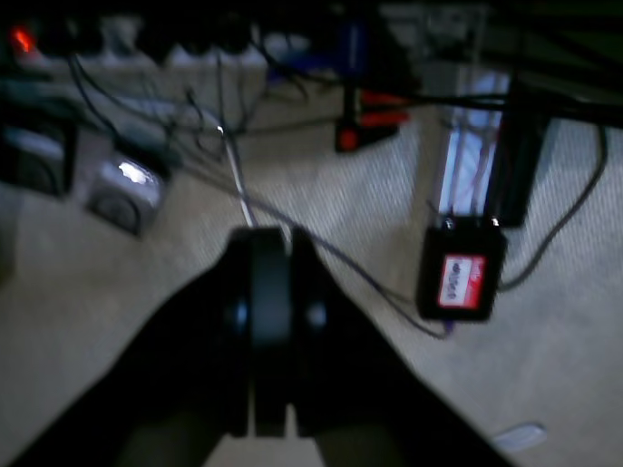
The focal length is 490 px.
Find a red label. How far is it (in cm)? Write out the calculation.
Position in the image: (462, 273)
Endpoints: (456, 308), (465, 255)
Span in pixels = sqrt((465 - 456)**2 + (308 - 255)**2) = 54 px
True span ~ 6.9 cm
Depth = focal length * true span / span in pixels = 490 * 6.9 / 54 = 62.6 cm
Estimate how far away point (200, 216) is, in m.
0.74
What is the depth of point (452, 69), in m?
0.53
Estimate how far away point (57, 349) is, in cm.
90.7
